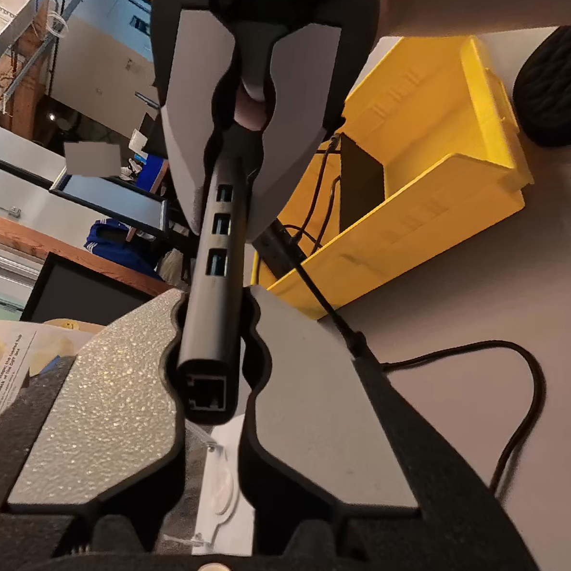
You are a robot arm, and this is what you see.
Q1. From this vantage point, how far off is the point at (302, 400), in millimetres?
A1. 83

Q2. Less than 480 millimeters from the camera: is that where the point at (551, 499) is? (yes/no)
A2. Yes

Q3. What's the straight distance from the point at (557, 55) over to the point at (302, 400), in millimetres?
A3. 435

